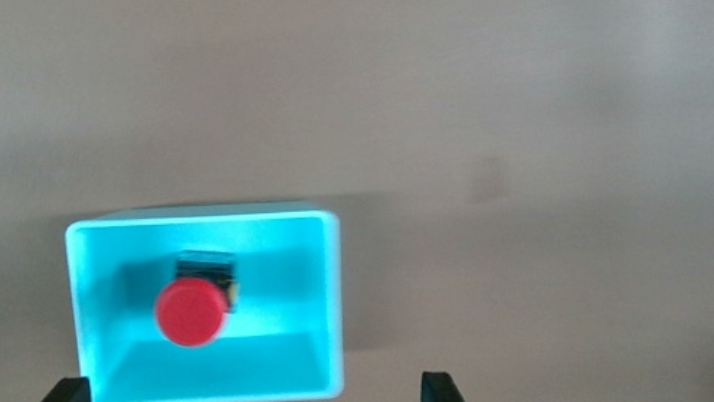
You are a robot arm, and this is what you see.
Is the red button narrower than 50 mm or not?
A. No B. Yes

B.

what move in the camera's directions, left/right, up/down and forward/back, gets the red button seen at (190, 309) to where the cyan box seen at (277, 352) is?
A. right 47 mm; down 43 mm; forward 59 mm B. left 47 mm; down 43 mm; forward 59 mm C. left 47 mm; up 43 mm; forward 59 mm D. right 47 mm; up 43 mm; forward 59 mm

A.

